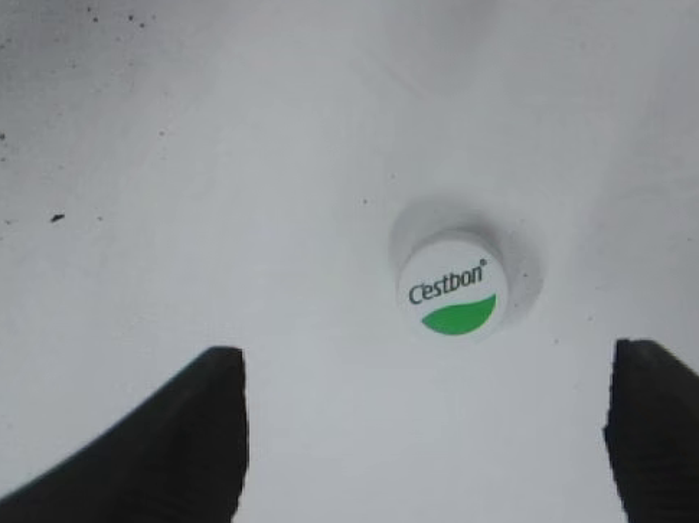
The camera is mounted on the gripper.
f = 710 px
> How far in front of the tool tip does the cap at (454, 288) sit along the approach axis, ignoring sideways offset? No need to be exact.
About 6 centimeters.
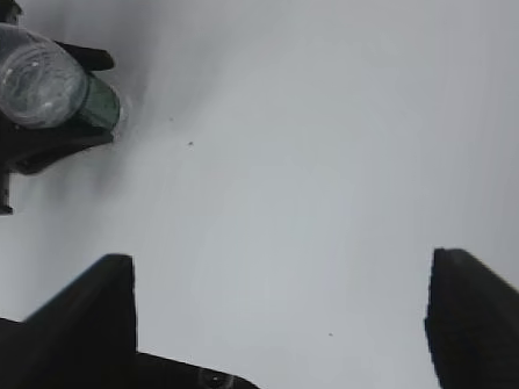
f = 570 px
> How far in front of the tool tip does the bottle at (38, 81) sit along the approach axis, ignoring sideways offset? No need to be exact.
About 26 centimeters.
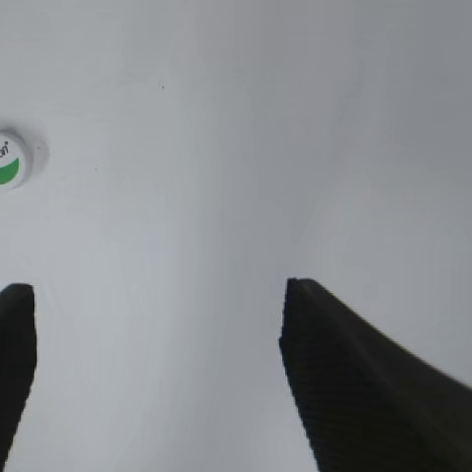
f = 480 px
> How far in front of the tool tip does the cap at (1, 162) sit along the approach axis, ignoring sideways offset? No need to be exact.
About 13 centimeters.
